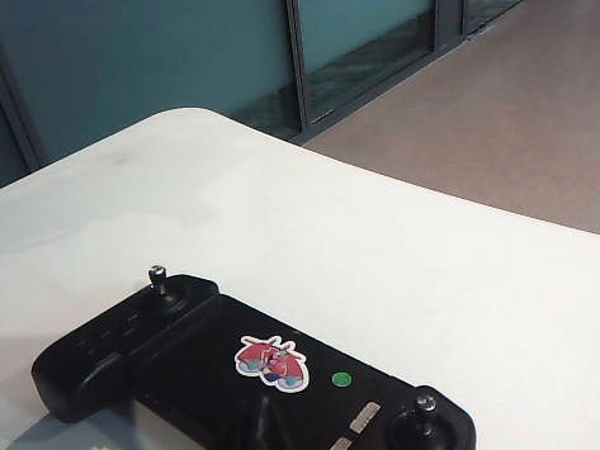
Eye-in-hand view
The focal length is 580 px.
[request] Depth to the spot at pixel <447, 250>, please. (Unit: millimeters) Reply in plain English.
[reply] The spot at pixel <447, 250> appears at a camera distance of 412 millimeters.
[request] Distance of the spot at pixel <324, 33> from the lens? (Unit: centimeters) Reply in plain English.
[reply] In this image, the depth of the spot at pixel <324, 33> is roughly 218.6 centimeters.
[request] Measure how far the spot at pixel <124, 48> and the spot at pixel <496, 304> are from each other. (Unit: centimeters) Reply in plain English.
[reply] Straight-line distance, the spot at pixel <124, 48> to the spot at pixel <496, 304>: 141.7 centimeters.
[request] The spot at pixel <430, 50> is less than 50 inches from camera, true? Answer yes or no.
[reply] No
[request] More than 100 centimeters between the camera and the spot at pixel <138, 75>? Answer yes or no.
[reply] Yes
